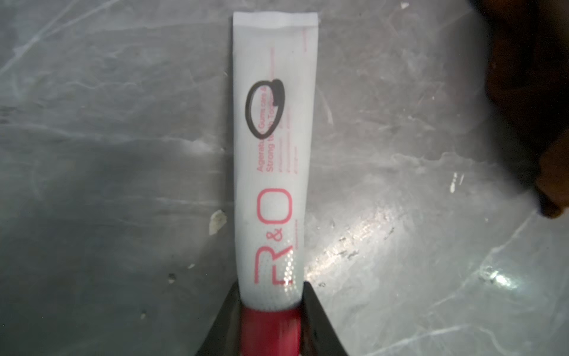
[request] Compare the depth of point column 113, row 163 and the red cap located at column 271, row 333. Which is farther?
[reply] point column 113, row 163
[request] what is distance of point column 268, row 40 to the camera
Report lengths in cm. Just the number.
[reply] 10.3
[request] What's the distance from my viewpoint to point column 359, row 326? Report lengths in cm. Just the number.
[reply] 11.4
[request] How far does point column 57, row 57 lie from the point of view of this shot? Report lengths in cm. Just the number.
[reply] 11.0
